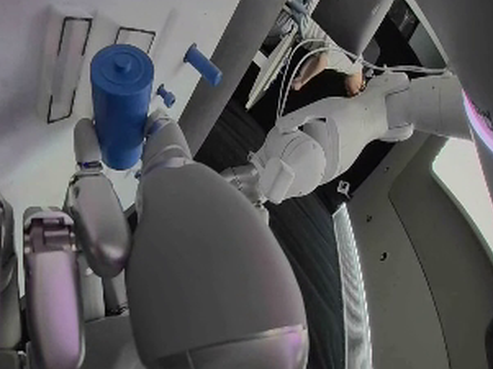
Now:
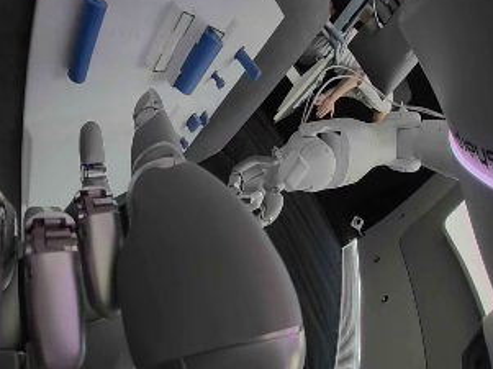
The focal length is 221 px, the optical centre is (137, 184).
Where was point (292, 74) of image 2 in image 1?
[258, 58]
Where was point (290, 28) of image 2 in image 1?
[251, 8]
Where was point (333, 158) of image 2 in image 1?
[321, 152]
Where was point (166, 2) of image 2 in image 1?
[37, 13]
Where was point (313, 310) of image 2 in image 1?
[314, 287]
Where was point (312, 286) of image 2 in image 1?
[308, 263]
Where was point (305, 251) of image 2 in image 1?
[296, 231]
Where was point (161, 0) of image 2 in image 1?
[25, 14]
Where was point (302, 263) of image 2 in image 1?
[295, 243]
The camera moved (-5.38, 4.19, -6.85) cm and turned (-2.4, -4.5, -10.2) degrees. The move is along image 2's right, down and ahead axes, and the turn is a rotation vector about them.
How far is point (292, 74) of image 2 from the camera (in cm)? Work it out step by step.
In image 1: (258, 58)
Lens distortion: too large to triangulate
Depth by eye ≈ 124.4 cm
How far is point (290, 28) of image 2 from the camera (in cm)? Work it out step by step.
In image 1: (251, 8)
Lens distortion: too large to triangulate
Depth by eye ≈ 35.2 cm
